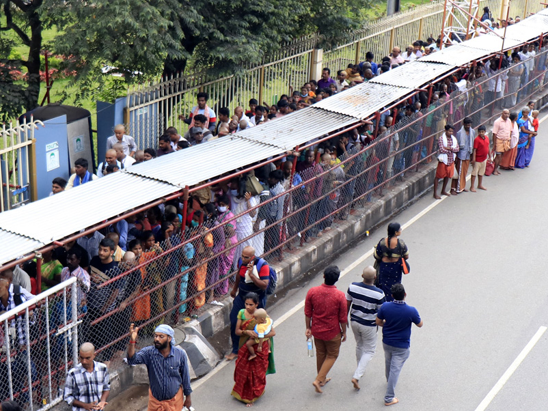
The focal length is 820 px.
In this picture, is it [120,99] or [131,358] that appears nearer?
[131,358]

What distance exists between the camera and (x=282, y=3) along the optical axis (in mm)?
14450

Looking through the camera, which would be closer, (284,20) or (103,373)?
(103,373)

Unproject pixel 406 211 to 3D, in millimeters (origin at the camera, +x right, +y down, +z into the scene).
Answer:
(2166, 96, 13471)

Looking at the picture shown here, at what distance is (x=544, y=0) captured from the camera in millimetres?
27991

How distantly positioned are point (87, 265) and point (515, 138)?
9124 mm

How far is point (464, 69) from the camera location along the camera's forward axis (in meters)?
17.3

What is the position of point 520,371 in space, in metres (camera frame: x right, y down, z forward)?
(2.67, 1.80, 8.93)

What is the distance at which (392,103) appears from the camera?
13140 mm

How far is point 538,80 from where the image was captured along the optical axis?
1896 cm

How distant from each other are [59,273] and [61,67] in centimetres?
595

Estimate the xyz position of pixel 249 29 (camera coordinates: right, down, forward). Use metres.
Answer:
(-0.44, -3.06, 14.25)

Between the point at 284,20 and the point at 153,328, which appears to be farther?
the point at 284,20

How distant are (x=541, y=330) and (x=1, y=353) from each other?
245 inches

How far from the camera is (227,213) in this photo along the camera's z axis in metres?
9.82

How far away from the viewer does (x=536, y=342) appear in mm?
9524

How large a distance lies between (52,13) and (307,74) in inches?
227

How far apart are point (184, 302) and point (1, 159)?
9.89 feet

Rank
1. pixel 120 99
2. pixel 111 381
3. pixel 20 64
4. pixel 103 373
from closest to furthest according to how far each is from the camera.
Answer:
1. pixel 103 373
2. pixel 111 381
3. pixel 120 99
4. pixel 20 64

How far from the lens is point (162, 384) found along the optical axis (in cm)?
694

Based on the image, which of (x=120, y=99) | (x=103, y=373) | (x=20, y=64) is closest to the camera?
(x=103, y=373)

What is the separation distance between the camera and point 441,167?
1377 cm

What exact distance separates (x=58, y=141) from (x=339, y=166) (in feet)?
12.8
